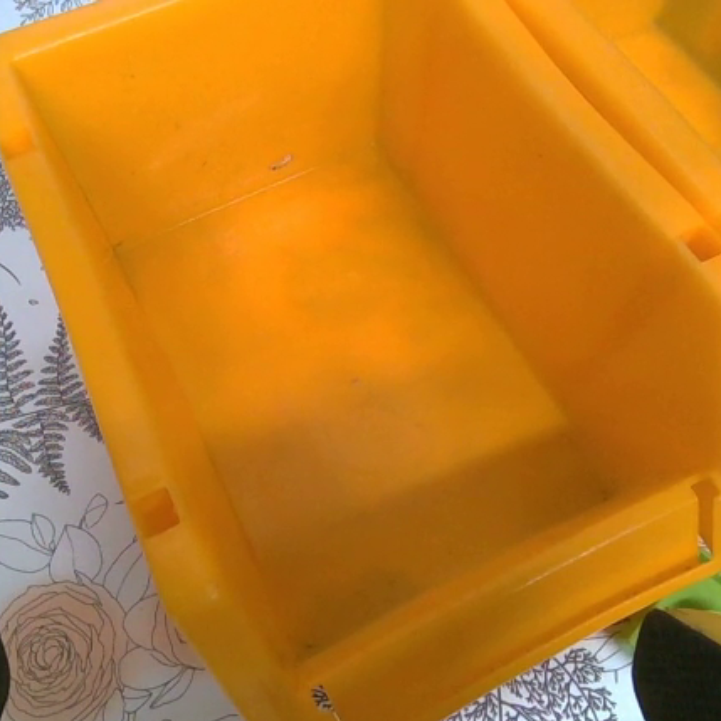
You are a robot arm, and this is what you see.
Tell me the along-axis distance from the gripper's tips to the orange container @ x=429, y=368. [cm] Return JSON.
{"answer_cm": 11.6}
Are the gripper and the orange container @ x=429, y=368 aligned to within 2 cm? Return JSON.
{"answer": false}
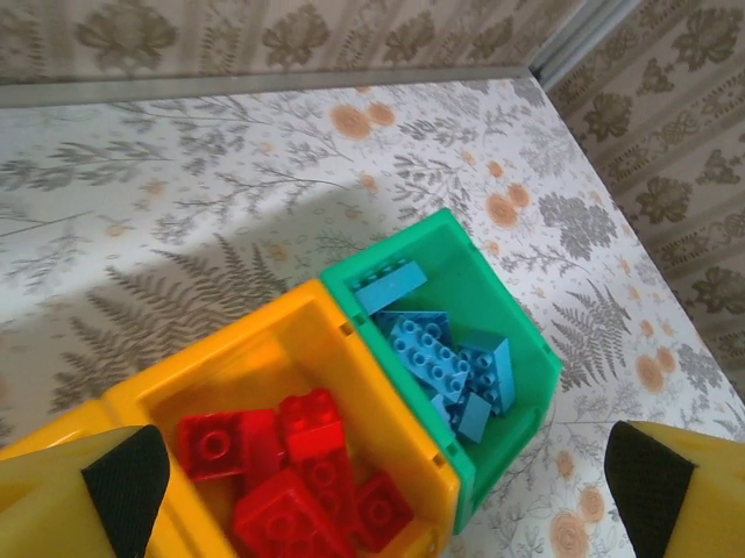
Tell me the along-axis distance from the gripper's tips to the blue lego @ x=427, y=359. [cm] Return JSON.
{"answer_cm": 18.5}
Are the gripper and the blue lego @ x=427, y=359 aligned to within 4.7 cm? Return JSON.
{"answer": false}
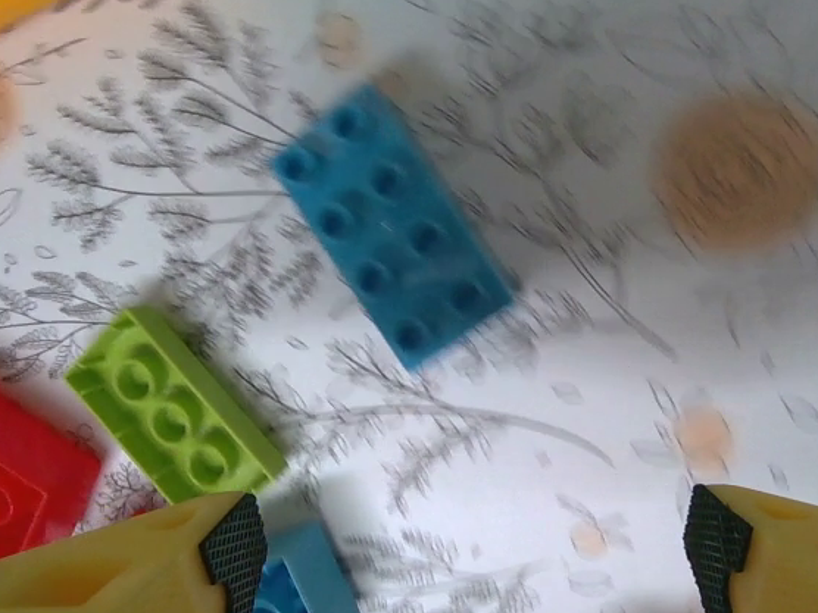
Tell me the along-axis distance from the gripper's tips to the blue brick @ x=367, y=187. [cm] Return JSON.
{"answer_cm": 6.2}
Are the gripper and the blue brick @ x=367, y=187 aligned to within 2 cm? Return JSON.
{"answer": false}
